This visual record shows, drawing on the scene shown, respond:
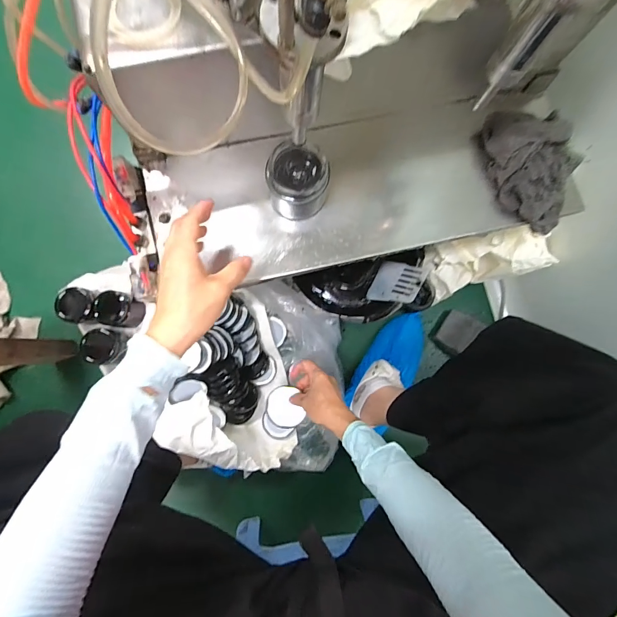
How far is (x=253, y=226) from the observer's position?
43.5 cm

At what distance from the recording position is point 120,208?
0.379 metres

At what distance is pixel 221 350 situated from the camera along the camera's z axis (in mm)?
653

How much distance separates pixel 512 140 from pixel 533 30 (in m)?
0.178

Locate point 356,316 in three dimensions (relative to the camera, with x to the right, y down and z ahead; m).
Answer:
(0.091, 0.014, 0.676)

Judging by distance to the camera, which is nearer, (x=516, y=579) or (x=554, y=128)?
(x=516, y=579)

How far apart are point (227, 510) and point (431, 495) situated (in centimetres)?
50.2

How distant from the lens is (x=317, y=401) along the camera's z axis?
507mm

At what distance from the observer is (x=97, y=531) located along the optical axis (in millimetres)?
257

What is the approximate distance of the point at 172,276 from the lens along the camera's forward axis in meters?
0.298

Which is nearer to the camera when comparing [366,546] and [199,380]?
[366,546]

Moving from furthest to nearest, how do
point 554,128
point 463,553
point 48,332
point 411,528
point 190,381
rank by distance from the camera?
point 48,332
point 190,381
point 554,128
point 411,528
point 463,553

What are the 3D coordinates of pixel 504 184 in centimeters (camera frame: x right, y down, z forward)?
(23.0, -14.6, 42.4)

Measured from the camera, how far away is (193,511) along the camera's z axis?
2.304ft

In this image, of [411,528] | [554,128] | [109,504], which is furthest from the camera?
[554,128]

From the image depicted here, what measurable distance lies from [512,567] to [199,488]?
584 mm

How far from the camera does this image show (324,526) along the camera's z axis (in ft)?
2.267

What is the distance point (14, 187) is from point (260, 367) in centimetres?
63.9

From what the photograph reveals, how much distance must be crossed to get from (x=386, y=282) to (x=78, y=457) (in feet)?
1.851

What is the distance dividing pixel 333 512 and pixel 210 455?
0.299 metres

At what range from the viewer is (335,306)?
0.695 metres

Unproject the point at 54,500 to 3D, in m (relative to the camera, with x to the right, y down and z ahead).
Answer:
(-0.171, 0.129, 0.243)

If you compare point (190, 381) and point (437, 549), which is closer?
point (437, 549)
